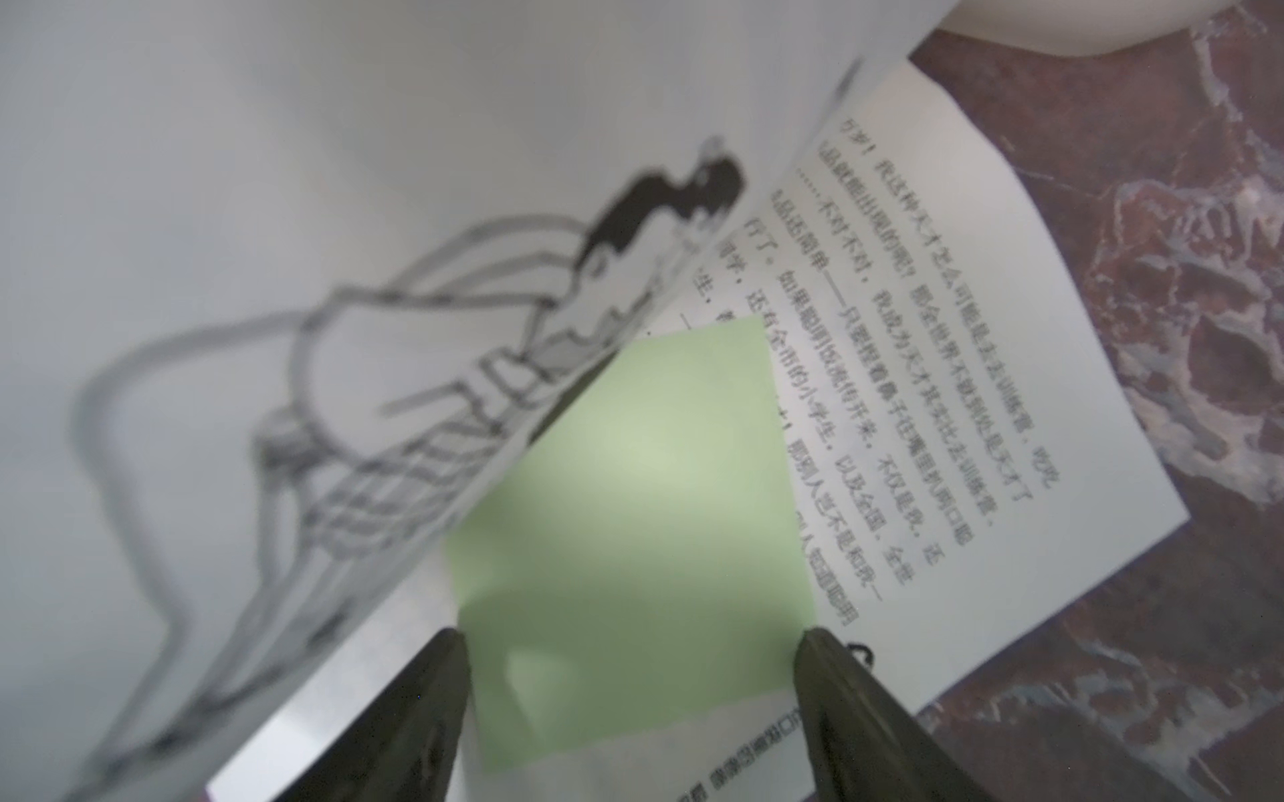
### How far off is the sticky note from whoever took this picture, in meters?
approximately 0.100 m

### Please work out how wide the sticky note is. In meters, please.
approximately 0.078 m

